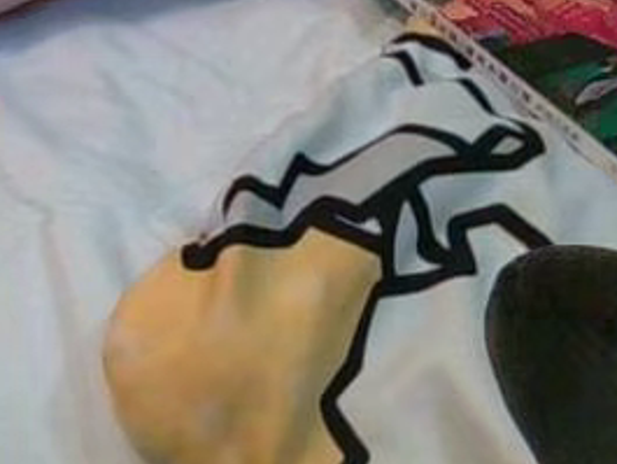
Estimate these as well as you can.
Query: the spot at 299,50 vs the spot at 166,273, which is further away
Result: the spot at 299,50
Query: Which one is more distant from the lens: the spot at 594,367 or the spot at 147,152?
Result: the spot at 147,152
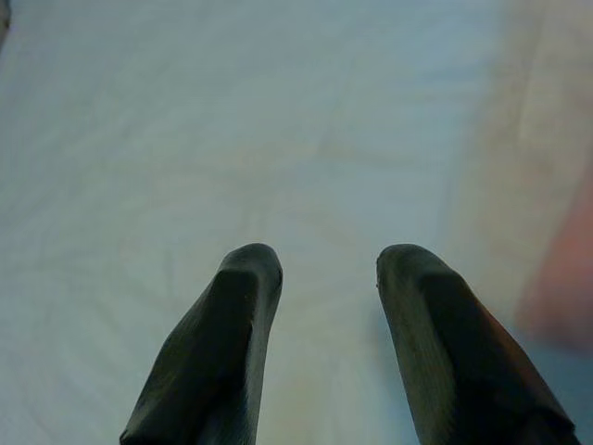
Query: the spot at 117,69 vs the spot at 88,182, which is further away
Result: the spot at 117,69
Query: Which one is more distant from the lens: the spot at 478,124 or the spot at 49,162?
Result: the spot at 49,162
